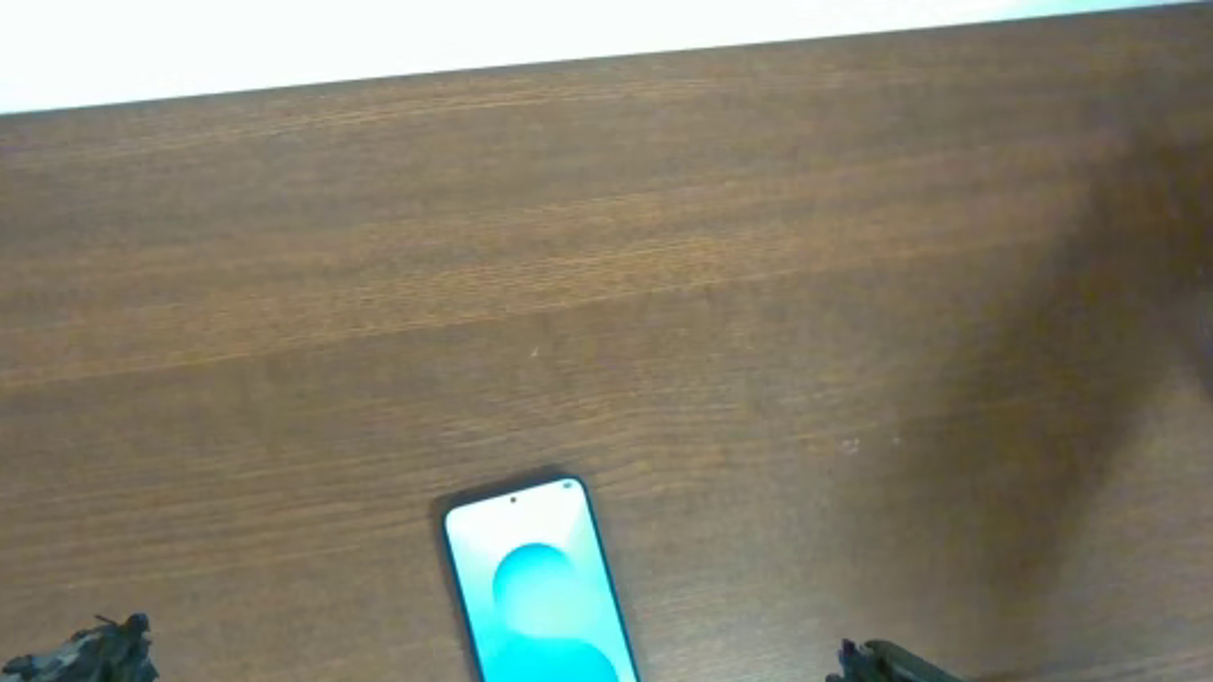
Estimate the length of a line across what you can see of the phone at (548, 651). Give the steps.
Physical size ≈ 7.4 cm
Edges: (480, 670), (625, 631)
Size in the image = √((625 - 480)² + (670 - 631)²) = 150 px
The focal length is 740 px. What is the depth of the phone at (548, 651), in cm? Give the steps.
Distance = focal length × physical size / size in the image = 740 × 7.4 / 150 = 36.5 cm
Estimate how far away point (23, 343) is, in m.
0.367
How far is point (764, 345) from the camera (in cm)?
41.4
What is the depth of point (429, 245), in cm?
40.2
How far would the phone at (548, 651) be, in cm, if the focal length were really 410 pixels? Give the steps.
Distance = focal length × physical size / size in the image = 410 × 7.4 / 150 = 20.2 cm
